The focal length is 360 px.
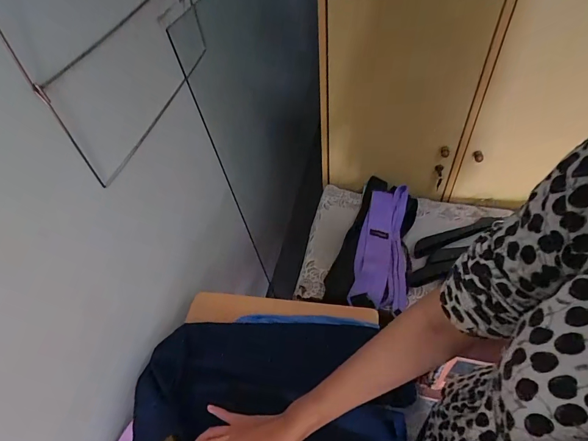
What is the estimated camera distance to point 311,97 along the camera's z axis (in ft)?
3.49

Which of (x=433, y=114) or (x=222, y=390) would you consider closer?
(x=222, y=390)

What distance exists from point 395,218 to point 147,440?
696mm

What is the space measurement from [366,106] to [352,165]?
0.961ft

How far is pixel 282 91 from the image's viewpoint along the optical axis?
105.9cm

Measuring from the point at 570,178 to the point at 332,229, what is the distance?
800 mm

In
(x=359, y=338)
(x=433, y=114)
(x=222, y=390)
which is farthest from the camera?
(x=433, y=114)

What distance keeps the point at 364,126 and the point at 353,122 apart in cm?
4.3

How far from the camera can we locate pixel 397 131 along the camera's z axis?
0.96 m

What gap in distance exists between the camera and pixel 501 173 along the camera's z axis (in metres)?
1.00

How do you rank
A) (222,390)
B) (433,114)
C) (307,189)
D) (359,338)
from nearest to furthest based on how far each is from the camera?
(222,390) < (359,338) < (433,114) < (307,189)

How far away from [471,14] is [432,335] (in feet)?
1.95

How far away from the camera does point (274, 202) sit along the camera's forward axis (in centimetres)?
117.7

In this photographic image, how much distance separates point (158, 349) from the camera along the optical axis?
2.036 feet

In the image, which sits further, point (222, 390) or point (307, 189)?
point (307, 189)

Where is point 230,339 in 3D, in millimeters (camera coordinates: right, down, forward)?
(-117, 220, 657)

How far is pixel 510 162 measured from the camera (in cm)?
99.0

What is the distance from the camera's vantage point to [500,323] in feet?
1.02

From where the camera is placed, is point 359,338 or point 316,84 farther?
point 316,84

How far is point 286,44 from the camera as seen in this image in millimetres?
813

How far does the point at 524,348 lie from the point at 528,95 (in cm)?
88.4

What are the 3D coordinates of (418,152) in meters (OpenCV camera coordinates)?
(0.379, -0.206, 1.083)

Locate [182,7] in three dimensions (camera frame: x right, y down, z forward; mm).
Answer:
(-219, -419, 701)
